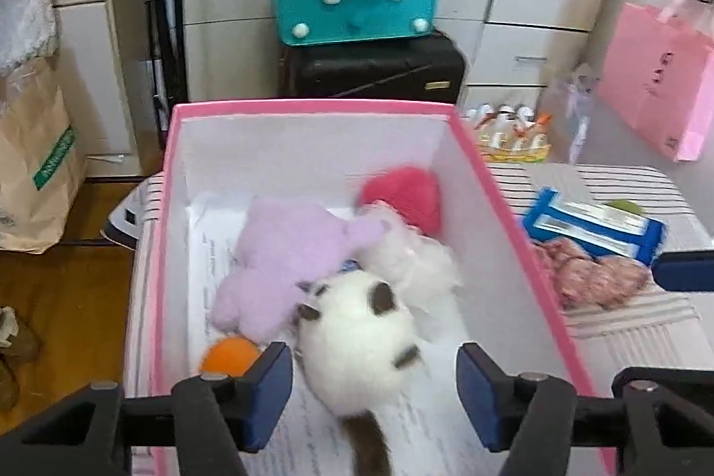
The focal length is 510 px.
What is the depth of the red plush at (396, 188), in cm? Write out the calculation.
Physical size ≈ 6.0 cm
Edge pixels: (371, 177), (440, 209)
Size in pixels = √((440 − 371)² + (209 − 177)²) = 76 px
Distance = focal length × physical size / size in pixels = 510 × 6.0 / 76 = 40.3 cm
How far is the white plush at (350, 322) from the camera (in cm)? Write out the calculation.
Physical size ≈ 8.1 cm
Edge pixels: (336, 276), (377, 407)
Size in pixels = √((377 − 336)² + (407 − 276)²) = 137 px
Distance = focal length × physical size / size in pixels = 510 × 8.1 / 137 = 30.2 cm
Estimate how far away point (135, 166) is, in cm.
127.4
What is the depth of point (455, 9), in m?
1.08
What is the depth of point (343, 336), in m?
0.28
